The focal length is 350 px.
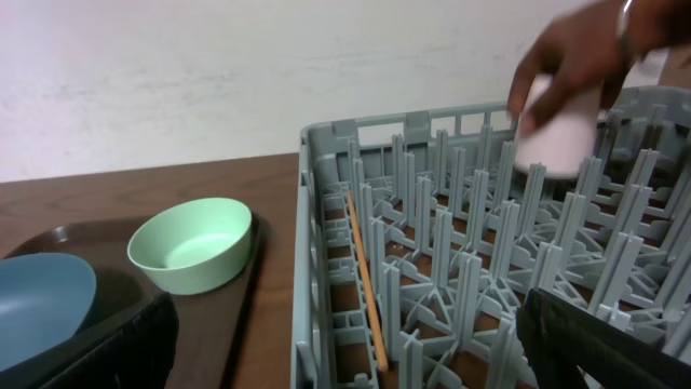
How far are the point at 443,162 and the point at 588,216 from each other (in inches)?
6.68

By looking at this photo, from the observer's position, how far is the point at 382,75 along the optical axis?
1.843 ft

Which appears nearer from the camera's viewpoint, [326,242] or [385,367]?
[385,367]

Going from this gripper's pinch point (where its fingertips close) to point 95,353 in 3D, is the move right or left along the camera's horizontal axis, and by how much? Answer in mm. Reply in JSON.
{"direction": "left", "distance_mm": 47}

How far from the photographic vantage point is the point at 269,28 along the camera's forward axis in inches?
20.83

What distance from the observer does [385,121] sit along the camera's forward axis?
45.5 cm

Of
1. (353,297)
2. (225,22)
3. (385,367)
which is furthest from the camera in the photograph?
(225,22)

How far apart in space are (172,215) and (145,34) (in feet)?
1.040

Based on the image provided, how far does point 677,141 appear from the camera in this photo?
0.438 meters

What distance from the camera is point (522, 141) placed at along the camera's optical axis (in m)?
0.363

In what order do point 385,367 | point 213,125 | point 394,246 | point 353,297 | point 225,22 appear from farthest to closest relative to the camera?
1. point 213,125
2. point 225,22
3. point 394,246
4. point 353,297
5. point 385,367

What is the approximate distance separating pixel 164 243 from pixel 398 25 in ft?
1.457

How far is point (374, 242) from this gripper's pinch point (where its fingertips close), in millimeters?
187

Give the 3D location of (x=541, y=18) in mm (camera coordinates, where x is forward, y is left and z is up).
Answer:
(531, -305, 266)

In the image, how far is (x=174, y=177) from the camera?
0.613 metres

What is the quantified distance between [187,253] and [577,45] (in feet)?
1.395

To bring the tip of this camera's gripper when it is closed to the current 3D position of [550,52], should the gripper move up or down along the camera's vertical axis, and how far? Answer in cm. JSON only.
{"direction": "up", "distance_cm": 15.9}

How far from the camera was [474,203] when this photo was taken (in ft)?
1.125

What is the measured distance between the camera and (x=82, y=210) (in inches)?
21.31

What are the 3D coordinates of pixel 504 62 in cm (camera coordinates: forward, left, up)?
(55.7, -26.0, 21.0)

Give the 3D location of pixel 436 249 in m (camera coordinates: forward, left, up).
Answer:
(0.294, -0.079, -0.047)

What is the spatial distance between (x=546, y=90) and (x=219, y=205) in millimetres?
356

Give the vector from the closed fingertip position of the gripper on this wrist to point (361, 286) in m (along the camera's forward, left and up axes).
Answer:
(0.227, -0.017, -0.051)

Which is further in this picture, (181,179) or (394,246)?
(181,179)

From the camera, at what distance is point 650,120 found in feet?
1.487

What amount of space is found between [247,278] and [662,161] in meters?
0.520

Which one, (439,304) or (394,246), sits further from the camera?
(394,246)
